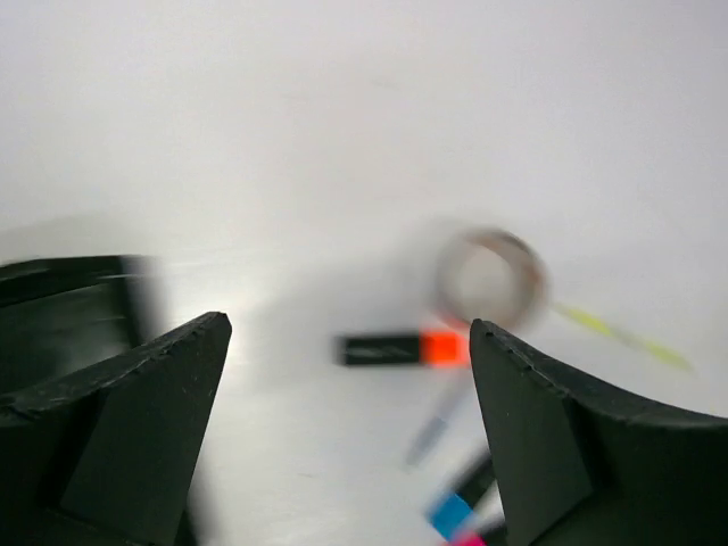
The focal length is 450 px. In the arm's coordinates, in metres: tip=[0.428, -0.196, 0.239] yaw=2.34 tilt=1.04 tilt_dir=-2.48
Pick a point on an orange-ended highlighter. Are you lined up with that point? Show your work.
Orange-ended highlighter: at (398, 349)
Spot straight below the gripper: (308, 336)
Error right in the image ≈ 0.072 m
Error up in the image ≈ -0.011 m
Image right, in the arm's axes = (cos(yaw), sin(yaw)) = (cos(2.34), sin(2.34)) = (-0.696, 0.718)
Image up, in the arm's axes = (-sin(yaw), cos(yaw)) = (-0.718, -0.696)
Move = error right × image right + error up × image up = 0.072 × (-0.696, 0.718) + (-0.011) × (-0.718, -0.696) = (-0.042, 0.059) m
Goal = tip + move = (0.428, -0.196) + (-0.042, 0.059) = (0.386, -0.137) m
Distance to move = √((-0.042)² + 0.059²) = 0.072 m
Lined up (within 0.02 m)? 0.072 ≥ 0.02, so no
